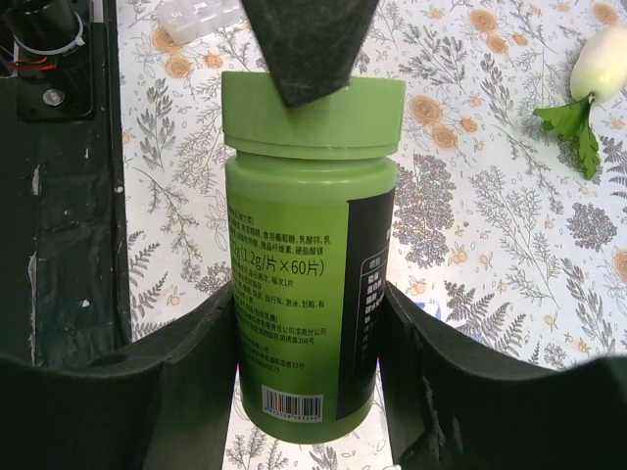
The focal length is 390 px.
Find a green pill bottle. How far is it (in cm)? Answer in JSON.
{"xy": [309, 295], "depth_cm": 10.1}
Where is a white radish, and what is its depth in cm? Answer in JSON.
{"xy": [597, 60], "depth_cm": 45.9}
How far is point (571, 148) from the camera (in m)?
0.464
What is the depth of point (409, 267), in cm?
38.5
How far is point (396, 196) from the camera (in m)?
0.408
